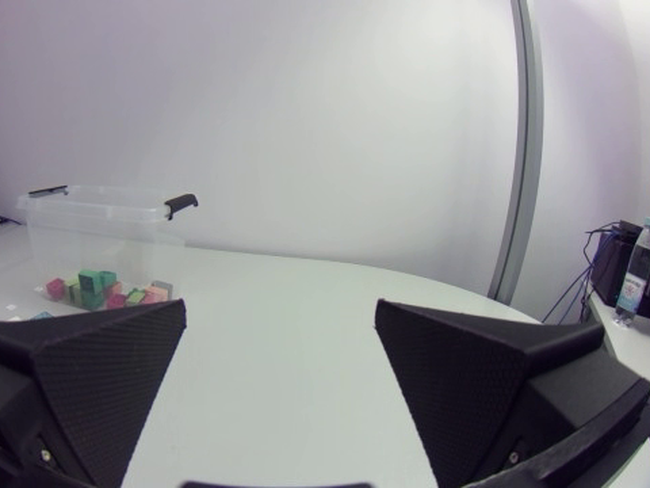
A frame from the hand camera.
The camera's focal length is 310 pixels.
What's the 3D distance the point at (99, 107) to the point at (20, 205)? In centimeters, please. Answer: Estimated: 50.3 cm.
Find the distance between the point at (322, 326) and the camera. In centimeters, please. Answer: Estimated at 48.2 cm.
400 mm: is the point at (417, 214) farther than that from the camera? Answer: yes
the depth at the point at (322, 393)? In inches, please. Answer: 12.9 in from the camera.
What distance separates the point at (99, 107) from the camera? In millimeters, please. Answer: About 628 mm.
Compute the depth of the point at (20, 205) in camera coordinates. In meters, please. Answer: Close to 0.288 m.
